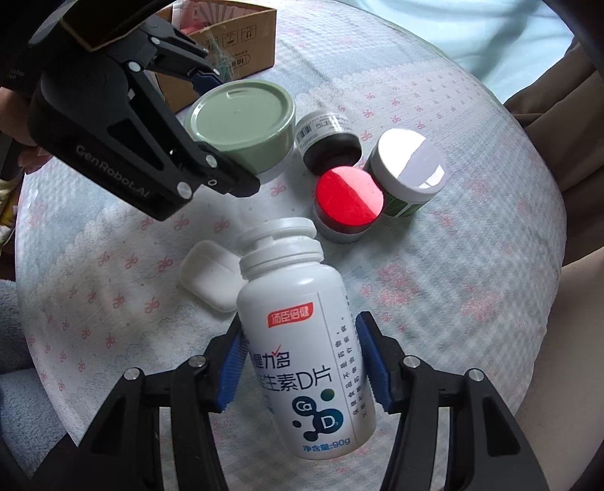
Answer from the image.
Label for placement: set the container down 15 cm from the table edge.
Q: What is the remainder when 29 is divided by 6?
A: 5
Q: Give me the range from the camera to the point at <472, 264>.
A: Maybe 197 millimeters.
Q: which one is more distant the surface at <142, 343> or the surface at <287, 101>
A: That's the surface at <142, 343>.
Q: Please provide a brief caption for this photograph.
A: Robotic grippers above a cloth-covered table
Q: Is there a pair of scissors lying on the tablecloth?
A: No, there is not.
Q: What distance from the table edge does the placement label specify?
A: 15 cm
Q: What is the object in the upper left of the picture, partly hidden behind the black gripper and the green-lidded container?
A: An open cardboard box
Q: Say which is nearer to the lens: the white earbud case at <211, 281> or the white supplement bottle at <302, 355>.
A: Should be the white supplement bottle.
Q: how far away is the surface at <206, 300> from the camera in this shot
A: About 161 millimeters from the camera.
